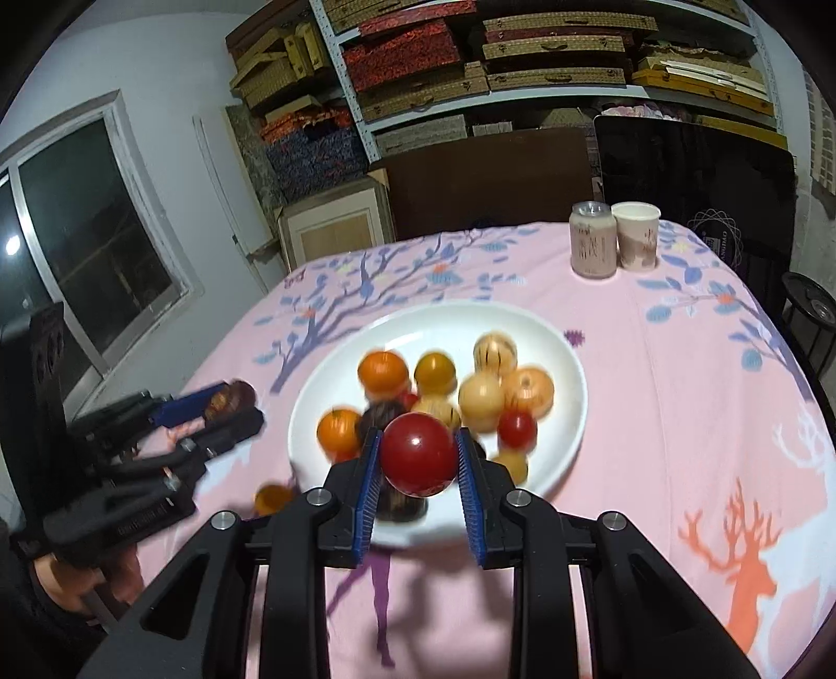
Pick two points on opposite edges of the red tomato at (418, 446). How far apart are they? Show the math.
Physical span ~ 3.1 cm
Opposite edges: (418, 412), (418, 498)
Span in the image = 498 - 412 = 86 px
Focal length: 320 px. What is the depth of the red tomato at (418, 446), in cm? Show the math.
Depth = focal length * physical span / span in the image = 320 * 3.1 / 86 = 11.5 cm
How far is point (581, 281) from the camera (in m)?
0.384
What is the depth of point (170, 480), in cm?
9.5
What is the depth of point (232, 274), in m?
1.338
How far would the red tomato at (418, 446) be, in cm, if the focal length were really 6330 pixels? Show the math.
Depth = focal length * physical span / span in the image = 6330 * 3.1 / 86 = 228.2 cm
